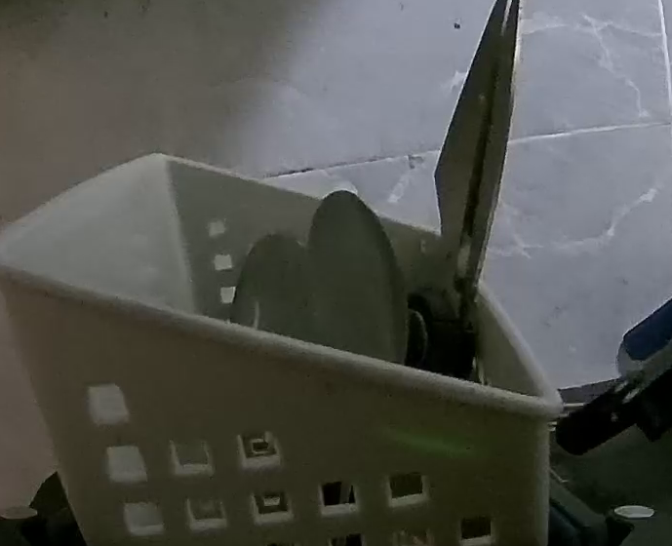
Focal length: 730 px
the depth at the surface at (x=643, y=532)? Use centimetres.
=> About 8.7 cm.
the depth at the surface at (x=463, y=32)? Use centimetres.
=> Close to 34.6 cm.
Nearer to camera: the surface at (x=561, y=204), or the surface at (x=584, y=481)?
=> The surface at (x=584, y=481), by the look of it.
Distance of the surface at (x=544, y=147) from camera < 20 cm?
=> No
